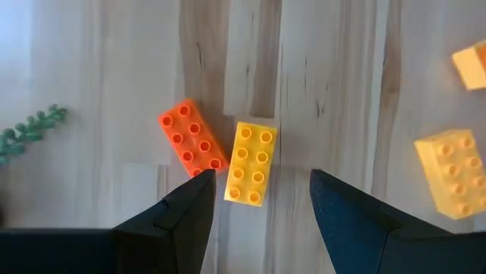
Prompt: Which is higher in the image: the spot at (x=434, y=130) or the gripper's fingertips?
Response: The spot at (x=434, y=130) is higher in the image.

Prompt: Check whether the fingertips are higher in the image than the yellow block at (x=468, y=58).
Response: No.

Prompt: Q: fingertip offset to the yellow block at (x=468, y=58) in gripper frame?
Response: The yellow block at (x=468, y=58) is 16.2 cm to the right, 5.0 cm up and 10.2 cm forward.

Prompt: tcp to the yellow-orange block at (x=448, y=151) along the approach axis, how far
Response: Around 7.6 cm to go.

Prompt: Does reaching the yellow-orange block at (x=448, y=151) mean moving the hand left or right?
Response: Confirmed: right.

